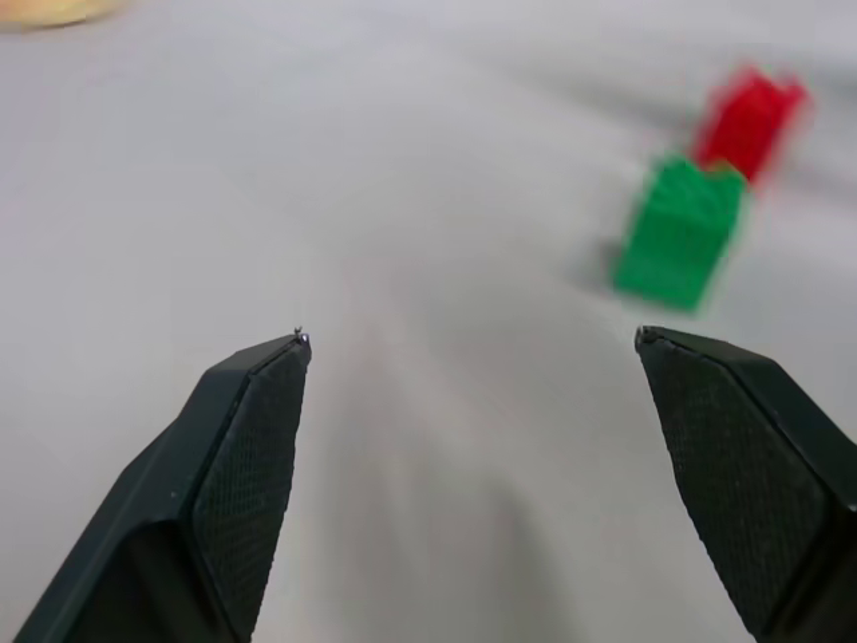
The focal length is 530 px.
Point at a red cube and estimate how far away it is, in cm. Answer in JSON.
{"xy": [747, 119], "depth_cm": 21.5}
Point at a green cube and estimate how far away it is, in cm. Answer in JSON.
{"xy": [678, 235], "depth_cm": 16.8}
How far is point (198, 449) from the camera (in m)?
0.063
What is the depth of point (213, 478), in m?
0.061
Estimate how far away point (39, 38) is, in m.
0.390
